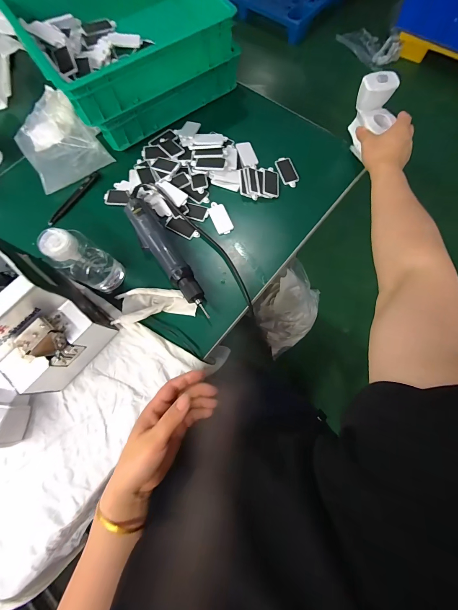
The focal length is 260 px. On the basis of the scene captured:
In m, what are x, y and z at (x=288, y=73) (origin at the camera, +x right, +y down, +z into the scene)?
(0.437, -1.675, 1.708)

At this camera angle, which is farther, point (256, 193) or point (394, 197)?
point (256, 193)

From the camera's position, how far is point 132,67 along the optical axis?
16.72 inches

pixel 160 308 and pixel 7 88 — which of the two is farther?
pixel 7 88

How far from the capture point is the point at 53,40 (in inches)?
17.40

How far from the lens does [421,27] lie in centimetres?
118.6

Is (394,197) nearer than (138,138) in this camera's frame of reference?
Yes

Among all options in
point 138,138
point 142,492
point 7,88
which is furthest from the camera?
point 7,88

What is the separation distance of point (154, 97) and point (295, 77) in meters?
1.833

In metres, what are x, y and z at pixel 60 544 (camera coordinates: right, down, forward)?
(-0.234, 0.332, 0.420)

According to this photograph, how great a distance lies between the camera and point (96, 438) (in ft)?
1.395

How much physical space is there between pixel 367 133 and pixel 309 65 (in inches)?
71.15

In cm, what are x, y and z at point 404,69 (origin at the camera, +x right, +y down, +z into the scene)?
(102.9, -138.6, 133.5)

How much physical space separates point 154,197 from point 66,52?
0.898 feet

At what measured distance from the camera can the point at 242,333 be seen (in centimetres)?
105.5

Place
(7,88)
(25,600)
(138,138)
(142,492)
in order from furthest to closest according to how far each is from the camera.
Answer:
(7,88) > (138,138) > (25,600) > (142,492)

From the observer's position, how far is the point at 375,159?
1.279 ft

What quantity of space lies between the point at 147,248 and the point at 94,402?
0.263 meters

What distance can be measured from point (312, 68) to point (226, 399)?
2.134 m

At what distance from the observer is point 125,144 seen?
0.549m

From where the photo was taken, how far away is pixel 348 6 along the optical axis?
5.606 ft

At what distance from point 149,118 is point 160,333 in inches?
17.22

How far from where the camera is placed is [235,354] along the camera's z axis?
1.058 metres
